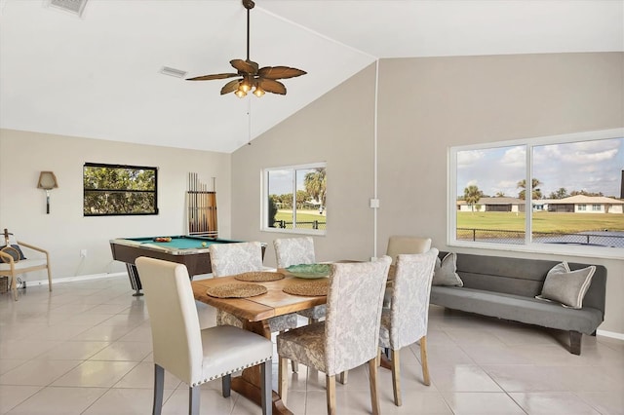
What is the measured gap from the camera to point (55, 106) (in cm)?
536

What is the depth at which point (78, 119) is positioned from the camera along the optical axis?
5.77m

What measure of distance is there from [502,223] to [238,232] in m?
5.01

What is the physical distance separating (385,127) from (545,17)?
241cm

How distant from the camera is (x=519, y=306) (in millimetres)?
3648

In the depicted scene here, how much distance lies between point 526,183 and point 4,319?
5.99 meters

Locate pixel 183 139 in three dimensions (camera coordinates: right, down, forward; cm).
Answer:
(-236, -125, 712)

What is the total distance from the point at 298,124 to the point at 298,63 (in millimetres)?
1502

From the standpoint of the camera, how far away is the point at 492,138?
14.9 ft

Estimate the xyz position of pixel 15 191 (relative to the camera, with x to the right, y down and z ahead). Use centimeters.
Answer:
(-435, -24, 568)

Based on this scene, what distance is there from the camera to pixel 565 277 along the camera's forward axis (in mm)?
3637

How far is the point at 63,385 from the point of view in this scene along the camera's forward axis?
2.73m

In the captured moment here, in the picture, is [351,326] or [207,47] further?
[207,47]

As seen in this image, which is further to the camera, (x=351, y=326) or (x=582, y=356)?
(x=582, y=356)

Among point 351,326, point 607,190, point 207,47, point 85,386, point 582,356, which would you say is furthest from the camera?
point 207,47

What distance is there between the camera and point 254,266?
136 inches

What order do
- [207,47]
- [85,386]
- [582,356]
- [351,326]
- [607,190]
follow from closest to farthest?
[351,326]
[85,386]
[582,356]
[607,190]
[207,47]

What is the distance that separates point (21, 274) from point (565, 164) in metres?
7.24

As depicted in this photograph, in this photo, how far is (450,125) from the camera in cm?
486

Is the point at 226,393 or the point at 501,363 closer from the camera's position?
the point at 226,393

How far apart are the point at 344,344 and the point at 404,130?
3.76 metres

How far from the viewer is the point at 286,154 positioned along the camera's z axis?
273 inches

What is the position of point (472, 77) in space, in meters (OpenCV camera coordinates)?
(1.93, -1.57, 4.67)
